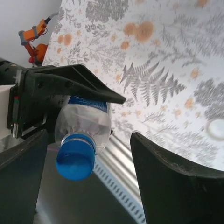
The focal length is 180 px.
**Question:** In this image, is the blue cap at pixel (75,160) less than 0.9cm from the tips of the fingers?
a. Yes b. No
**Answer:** b.

